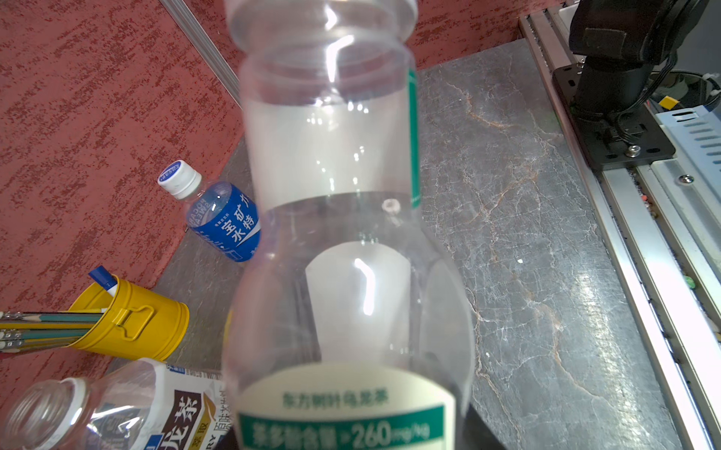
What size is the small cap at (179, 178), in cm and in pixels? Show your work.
Physical size: about 3.0 cm
Opposite edges: (169, 192), (190, 166)
Size in the image = sqrt((190 - 169)^2 + (192 - 166)^2) = 33 px
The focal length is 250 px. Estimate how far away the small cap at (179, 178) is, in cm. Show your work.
Depth = focal length * physical size / size in the image = 250 * 3.0 / 33 = 22.7 cm
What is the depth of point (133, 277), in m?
0.504
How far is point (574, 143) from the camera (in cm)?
33.2
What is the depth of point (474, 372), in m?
0.241
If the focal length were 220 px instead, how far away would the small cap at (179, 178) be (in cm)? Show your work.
Depth = focal length * physical size / size in the image = 220 * 3.0 / 33 = 20.0 cm
